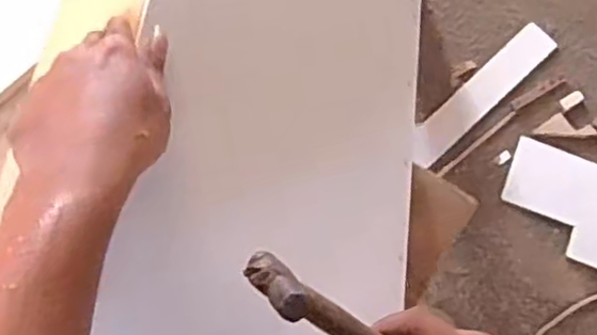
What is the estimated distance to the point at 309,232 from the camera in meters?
0.560

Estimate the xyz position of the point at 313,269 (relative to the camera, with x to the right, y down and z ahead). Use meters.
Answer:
(0.013, 0.075, 0.553)

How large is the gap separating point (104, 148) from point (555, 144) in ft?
4.299

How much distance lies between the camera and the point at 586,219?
4.820ft

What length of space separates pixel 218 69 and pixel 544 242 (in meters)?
1.099

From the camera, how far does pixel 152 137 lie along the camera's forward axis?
0.442 meters

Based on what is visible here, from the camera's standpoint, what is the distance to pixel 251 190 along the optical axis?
1.806 feet

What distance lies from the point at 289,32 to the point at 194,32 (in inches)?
3.15

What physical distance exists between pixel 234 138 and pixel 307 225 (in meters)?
0.086

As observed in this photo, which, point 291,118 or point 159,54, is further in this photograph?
point 291,118

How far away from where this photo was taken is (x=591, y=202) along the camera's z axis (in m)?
1.482

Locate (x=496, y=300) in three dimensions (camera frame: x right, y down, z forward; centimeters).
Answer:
(39.4, 26.4, 141.7)

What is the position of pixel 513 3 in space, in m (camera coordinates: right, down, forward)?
(0.523, -0.400, 1.681)

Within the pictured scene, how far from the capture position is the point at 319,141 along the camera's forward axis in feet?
1.902

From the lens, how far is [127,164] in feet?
1.391

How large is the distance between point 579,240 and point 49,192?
1.291 m

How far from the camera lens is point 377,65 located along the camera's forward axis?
0.616 metres

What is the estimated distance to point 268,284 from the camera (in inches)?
16.37

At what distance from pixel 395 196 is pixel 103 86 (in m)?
0.253
